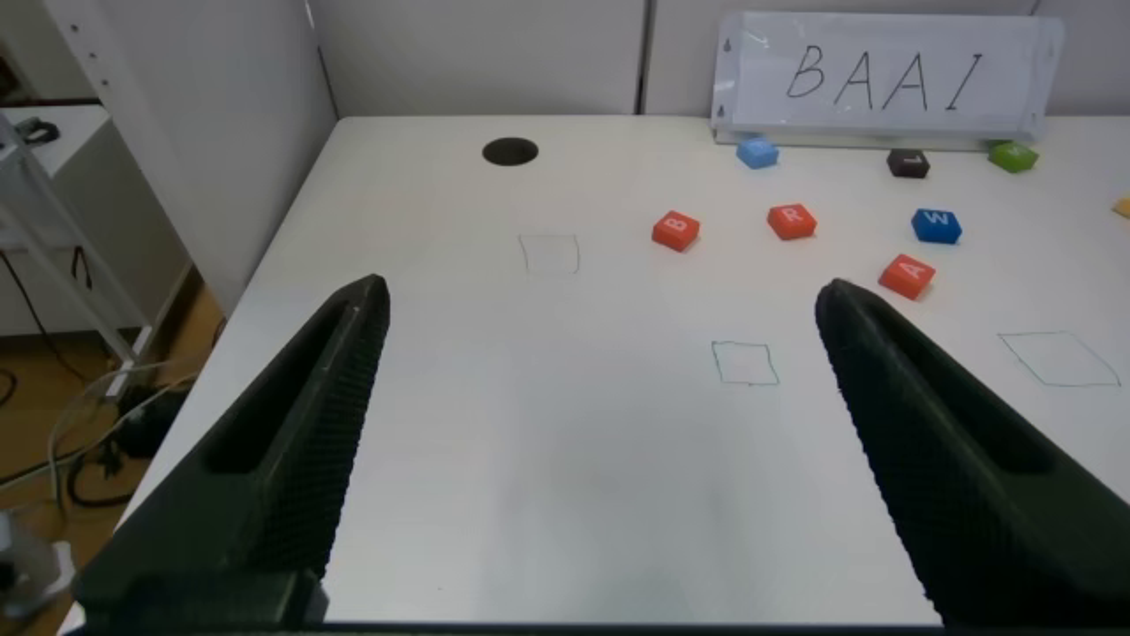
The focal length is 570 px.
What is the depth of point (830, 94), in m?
0.597
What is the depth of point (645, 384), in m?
0.387
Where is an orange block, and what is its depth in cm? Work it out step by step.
Pixel: (790, 218)
Edge pixels: (770, 224), (814, 219)
Size in the image = √((814 - 770)² + (224 - 219)²) = 44 px
True size ≈ 3.6 cm
Depth = focal length × true size / size in the image = 570 × 3.6 / 44 = 46.6 cm
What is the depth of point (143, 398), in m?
1.172
